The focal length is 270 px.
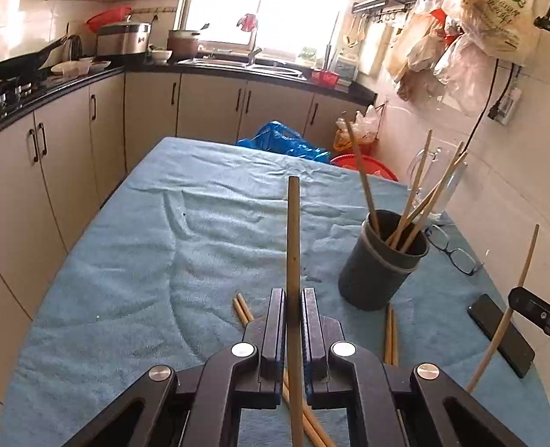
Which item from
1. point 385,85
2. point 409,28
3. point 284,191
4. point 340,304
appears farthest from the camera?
point 385,85

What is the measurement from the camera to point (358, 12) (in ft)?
4.375

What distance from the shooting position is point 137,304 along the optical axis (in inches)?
9.76

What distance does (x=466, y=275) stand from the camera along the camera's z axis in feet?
1.311

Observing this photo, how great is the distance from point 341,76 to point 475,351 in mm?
1791

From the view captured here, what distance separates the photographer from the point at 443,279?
1.252ft

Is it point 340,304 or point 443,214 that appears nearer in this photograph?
point 340,304

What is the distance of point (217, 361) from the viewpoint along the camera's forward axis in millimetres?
72

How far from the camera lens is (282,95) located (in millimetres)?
1335

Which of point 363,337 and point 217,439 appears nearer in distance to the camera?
point 217,439

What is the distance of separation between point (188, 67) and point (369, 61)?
104.1 cm

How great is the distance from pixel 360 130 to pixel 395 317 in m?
1.098

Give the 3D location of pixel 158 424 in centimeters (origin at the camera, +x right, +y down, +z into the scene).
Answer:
(-3.0, 4.9, 4.8)

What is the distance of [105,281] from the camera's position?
10.08 inches

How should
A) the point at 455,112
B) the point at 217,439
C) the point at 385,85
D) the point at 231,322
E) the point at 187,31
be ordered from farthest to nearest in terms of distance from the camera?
1. the point at 187,31
2. the point at 385,85
3. the point at 455,112
4. the point at 231,322
5. the point at 217,439

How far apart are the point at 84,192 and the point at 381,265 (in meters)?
1.368

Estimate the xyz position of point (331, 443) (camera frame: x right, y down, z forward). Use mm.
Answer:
(44, 187, 170)

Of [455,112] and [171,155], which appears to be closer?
[171,155]

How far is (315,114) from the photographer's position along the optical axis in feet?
4.586

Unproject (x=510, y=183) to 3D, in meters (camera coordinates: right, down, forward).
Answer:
(0.590, -0.105, 0.482)

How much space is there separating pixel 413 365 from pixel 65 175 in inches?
51.43

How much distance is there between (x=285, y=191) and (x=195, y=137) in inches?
46.10

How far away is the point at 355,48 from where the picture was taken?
148.7cm
